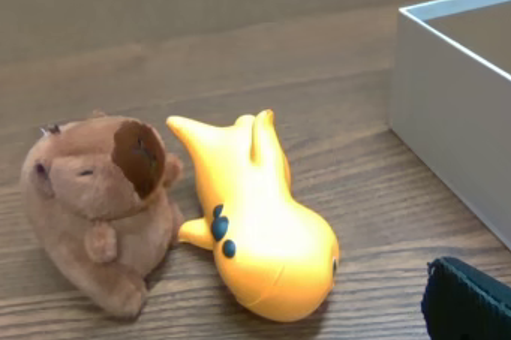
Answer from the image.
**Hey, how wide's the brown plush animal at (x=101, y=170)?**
98 mm.

